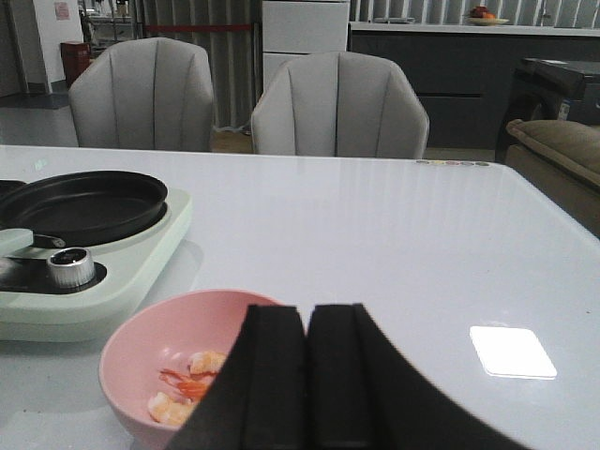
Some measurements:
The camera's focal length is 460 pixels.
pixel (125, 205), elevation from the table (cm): 6
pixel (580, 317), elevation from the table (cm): 0
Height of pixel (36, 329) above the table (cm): 4
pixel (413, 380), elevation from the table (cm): 20
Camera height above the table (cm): 26
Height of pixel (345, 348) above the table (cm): 20
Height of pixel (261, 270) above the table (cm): 0
